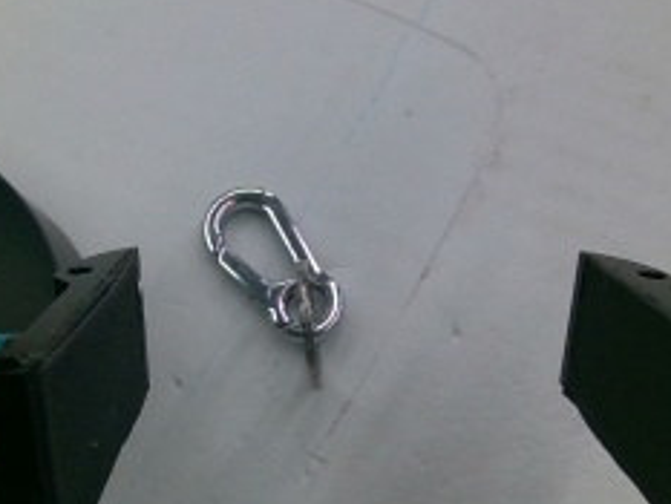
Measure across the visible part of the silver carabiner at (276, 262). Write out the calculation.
Physical size: about 2.0 cm
Edges: (243, 287), (304, 243)
Size in pixels = sqrt((304 - 243)^2 + (287 - 243)^2) = 75 px
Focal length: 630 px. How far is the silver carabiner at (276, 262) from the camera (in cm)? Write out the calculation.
Distance = focal length * physical size / size in pixels = 630 * 2.0 / 75 = 16.8 cm
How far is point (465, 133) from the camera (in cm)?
17.7
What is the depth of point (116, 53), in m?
0.20
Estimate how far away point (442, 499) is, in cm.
14.2
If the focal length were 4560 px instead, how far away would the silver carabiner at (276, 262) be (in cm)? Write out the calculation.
Distance = focal length * physical size / size in pixels = 4560 * 2.0 / 75 = 121.6 cm
